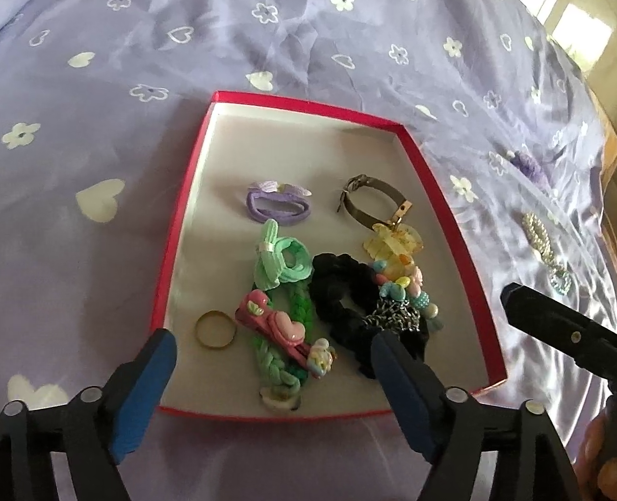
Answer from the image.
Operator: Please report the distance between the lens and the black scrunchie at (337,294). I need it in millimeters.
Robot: The black scrunchie at (337,294) sits about 174 millimeters away.
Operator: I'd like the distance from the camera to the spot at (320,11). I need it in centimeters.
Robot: About 38.5 centimeters.
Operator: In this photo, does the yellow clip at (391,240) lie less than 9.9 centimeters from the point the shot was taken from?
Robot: no
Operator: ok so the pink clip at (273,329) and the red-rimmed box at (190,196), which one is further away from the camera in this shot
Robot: I think the red-rimmed box.
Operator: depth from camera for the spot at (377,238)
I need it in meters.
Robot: The spot at (377,238) sits about 0.205 meters away.
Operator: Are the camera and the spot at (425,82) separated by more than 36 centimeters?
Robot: yes
